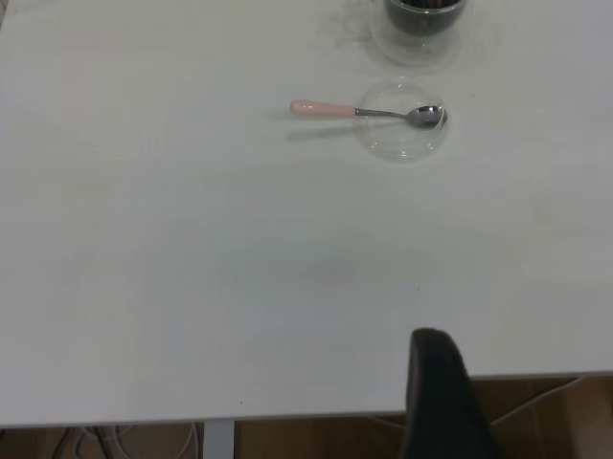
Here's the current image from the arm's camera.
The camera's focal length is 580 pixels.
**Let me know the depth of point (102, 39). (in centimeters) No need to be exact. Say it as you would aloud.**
Sixty-one centimetres.

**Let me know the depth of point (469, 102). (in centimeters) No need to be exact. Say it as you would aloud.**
Fifty-six centimetres.

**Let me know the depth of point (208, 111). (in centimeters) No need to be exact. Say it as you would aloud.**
Fifty-seven centimetres.

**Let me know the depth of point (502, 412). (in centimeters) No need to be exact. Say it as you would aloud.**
One hundred twenty-seven centimetres.

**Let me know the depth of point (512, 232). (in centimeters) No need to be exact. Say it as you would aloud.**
Fifty-one centimetres.

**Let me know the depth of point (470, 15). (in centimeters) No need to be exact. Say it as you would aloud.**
Sixty-one centimetres.

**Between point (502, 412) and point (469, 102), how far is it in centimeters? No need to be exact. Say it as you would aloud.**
Ninety-one centimetres.

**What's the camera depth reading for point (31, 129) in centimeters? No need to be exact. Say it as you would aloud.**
Fifty-six centimetres.

